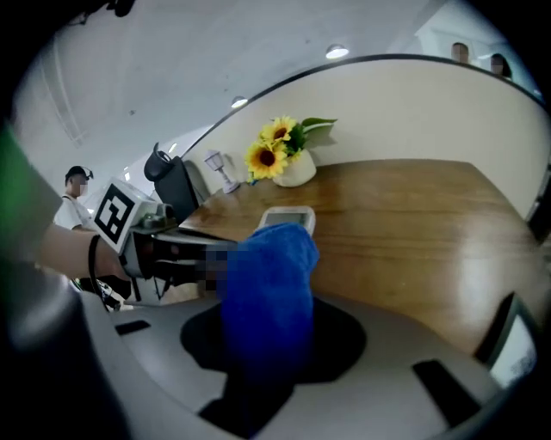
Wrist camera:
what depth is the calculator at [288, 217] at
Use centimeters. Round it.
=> 20
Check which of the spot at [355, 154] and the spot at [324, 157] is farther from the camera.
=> spot at [324, 157]
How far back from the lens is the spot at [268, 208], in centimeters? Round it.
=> 31
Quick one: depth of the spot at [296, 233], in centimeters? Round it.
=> 10
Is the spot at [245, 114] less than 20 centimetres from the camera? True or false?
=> false
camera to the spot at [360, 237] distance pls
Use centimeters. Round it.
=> 16
